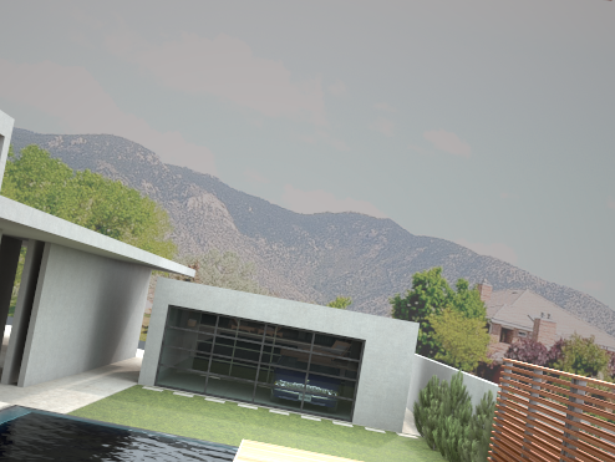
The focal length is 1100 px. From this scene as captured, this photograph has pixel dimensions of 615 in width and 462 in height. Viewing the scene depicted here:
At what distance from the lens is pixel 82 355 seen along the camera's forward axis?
2796 cm

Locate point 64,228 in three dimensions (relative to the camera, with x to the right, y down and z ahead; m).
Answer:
(-3.71, -0.04, 16.57)

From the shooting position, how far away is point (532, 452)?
1242cm

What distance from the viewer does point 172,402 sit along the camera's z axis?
24.9 m

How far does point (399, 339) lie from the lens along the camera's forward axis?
28.2 meters

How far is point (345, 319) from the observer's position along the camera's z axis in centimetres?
2824

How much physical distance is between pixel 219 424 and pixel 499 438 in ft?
29.9

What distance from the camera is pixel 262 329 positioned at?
1116 inches

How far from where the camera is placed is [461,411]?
2185 centimetres

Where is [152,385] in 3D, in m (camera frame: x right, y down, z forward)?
(-3.97, 3.94, 28.07)

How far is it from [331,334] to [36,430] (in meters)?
16.1

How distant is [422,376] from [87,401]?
1485 cm

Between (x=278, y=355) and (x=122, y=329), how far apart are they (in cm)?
735

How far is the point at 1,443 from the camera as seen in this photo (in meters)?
11.3

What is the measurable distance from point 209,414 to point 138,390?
315 cm

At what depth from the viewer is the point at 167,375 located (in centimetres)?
2823

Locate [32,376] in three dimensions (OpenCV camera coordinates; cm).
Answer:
(-574, 304, 2281)
